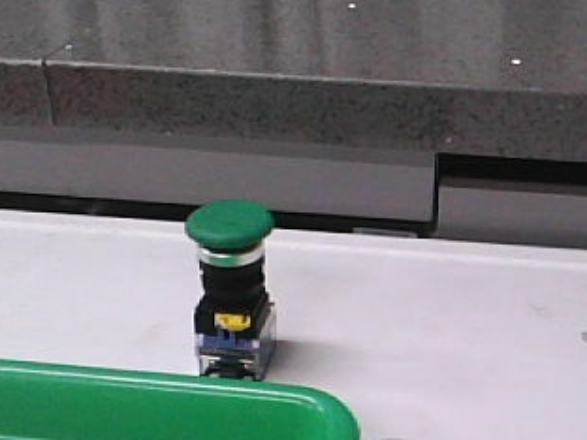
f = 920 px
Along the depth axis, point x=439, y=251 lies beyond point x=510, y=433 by 15cm.
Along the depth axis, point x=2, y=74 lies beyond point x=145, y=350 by 9cm.
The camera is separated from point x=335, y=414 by 36cm.
